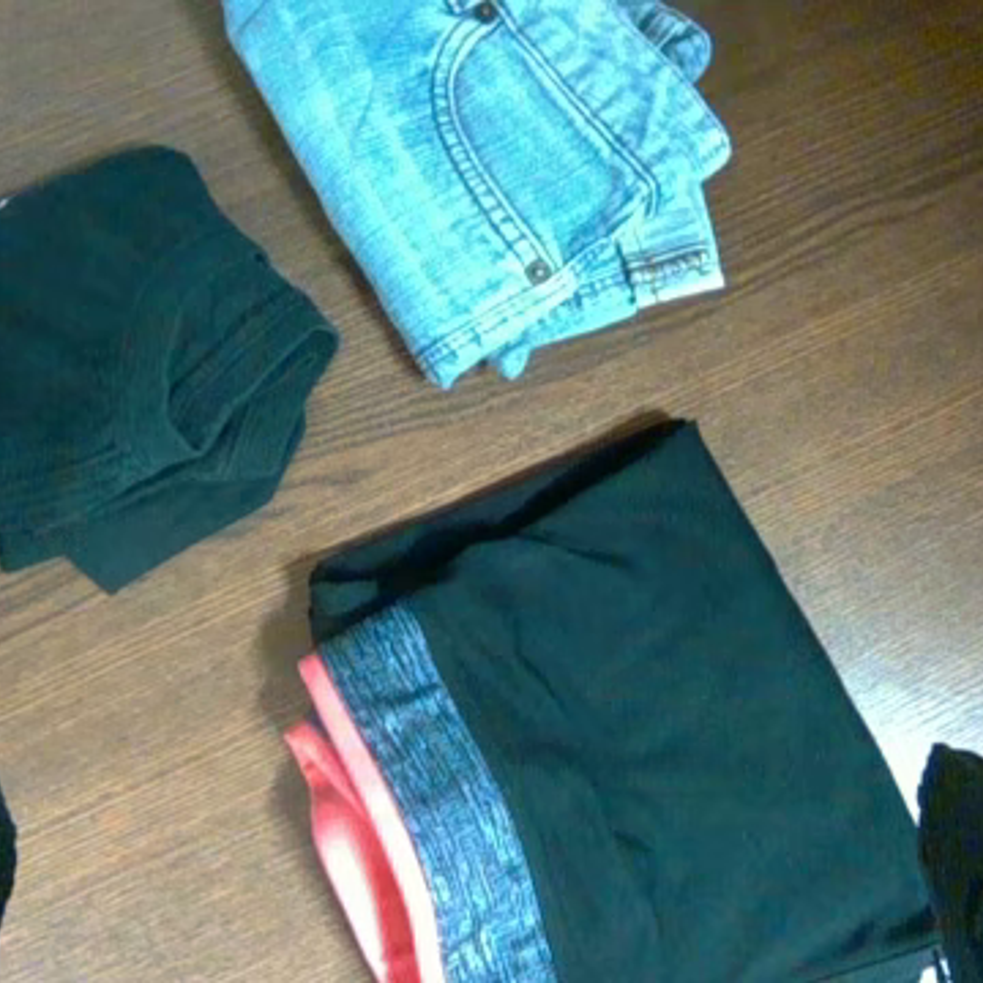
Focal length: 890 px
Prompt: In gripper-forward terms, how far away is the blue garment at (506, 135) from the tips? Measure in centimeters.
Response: 30.6 cm in the pointing direction.

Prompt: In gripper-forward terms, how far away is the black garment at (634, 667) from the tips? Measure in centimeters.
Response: 20.7 cm in the pointing direction.

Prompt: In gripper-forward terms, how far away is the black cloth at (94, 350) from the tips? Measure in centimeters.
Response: 25.6 cm in the pointing direction.

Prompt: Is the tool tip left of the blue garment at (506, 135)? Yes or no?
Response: Yes

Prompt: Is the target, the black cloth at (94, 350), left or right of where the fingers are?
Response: Left, as far as I can tell.

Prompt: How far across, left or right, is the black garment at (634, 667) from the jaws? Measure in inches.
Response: I'd say 3.0 in right.

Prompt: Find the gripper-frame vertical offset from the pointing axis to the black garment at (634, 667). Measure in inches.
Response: Move 5.1 in down.

